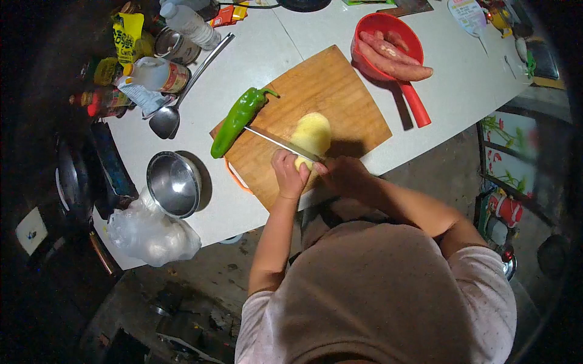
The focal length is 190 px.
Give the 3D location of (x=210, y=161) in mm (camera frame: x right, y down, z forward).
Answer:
(-235, -44, 479)

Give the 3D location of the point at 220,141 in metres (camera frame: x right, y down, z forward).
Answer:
(-0.182, -0.088, 0.420)

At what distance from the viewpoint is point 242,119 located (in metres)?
0.39

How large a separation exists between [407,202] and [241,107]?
0.38 metres

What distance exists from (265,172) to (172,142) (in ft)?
0.99

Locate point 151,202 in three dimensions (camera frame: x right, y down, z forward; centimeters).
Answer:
(-44.3, 7.7, 44.5)

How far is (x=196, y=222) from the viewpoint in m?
0.55

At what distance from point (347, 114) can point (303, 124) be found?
0.383 ft

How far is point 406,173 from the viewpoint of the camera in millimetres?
1234

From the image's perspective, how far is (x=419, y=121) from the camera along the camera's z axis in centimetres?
32.9

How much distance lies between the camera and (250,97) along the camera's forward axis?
368mm

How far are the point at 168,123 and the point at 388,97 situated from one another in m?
0.62

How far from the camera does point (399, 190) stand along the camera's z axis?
28.1 centimetres

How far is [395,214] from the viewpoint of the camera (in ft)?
0.93

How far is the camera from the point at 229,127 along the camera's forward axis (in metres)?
0.40

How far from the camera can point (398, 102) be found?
416mm

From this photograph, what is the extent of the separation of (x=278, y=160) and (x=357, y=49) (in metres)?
0.30

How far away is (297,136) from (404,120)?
30.4 cm
